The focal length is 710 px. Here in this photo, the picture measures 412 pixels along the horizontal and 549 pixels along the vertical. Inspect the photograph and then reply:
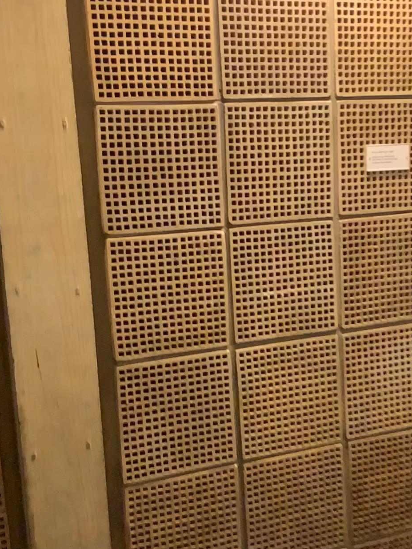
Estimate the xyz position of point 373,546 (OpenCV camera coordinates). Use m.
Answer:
(0.40, 0.64, 1.66)

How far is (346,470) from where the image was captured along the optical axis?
1.61 m

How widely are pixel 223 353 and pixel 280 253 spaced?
242 millimetres

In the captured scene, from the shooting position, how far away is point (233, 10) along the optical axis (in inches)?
54.9

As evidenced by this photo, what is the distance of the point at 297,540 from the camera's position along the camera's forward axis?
5.23 feet

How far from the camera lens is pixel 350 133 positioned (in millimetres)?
1509

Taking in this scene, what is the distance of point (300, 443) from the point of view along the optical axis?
1.56m

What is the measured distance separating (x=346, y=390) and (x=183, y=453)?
0.39 m

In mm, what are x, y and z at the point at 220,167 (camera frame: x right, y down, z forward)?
(29, -218, 1431)

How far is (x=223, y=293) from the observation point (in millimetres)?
1467

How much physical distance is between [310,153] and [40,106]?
558 mm

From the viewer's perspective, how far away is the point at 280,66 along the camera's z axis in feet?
4.73

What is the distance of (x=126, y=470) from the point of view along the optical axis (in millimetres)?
1454

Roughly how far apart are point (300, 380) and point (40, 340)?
567 millimetres

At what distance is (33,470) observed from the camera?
4.47 feet

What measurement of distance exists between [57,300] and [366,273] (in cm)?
68

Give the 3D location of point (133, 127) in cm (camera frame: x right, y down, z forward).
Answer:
(-14, -28, 137)

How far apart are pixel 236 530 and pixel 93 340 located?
0.54 meters
